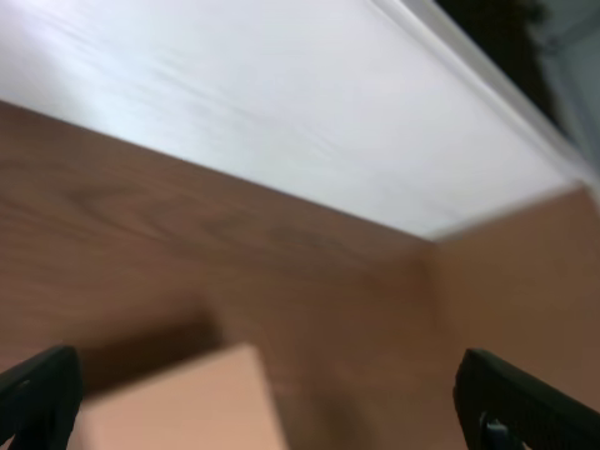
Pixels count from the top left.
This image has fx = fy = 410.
Are the camera and the spot at (229, 38) separated by more than 90 cm? Return a boolean. -> False
From where this photo was taken, how far away is the spot at (539, 161) in centimeters? -> 81.5 cm.
Depth ordering question: the spot at (188, 106) in front of the spot at (269, 33) relative to the camera? Return a boolean. -> False
What's the spatial distance between the spot at (539, 161) and the spot at (89, 84) in centimeters? -> 79.2 cm.
Check which of the spot at (436, 171) and the spot at (89, 84) is farther from the camera. -> The spot at (436, 171).
I'd like the distance from the camera to the spot at (396, 206). [centimeters] -> 91.4 cm.
